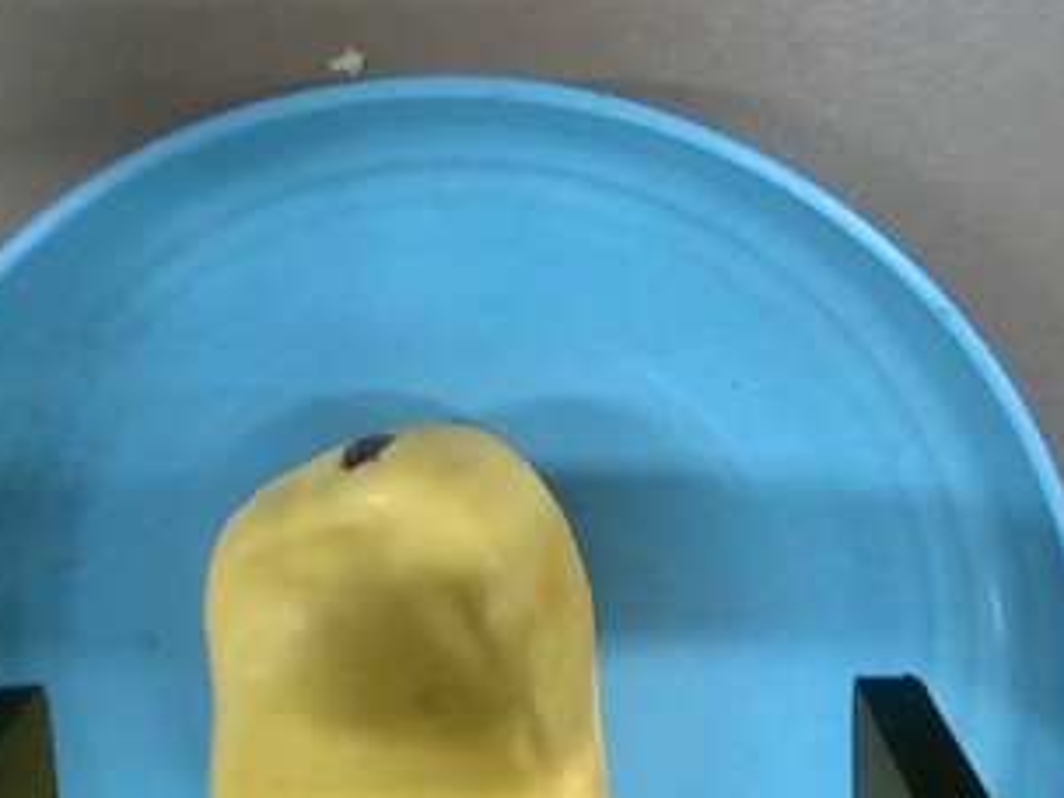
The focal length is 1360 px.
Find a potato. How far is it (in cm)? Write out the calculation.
Position in the image: (407, 771)
Edges: (211, 753), (601, 714)
Span in the image = √((601 − 211)² + (753 − 714)²) = 392 px
True span ≈ 5.5 cm
Depth = focal length × true span ÷ span in the image = 1360 × 5.5 ÷ 392 = 19.1 cm
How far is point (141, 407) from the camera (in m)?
0.223
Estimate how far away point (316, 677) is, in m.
0.183
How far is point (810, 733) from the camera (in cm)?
22.7
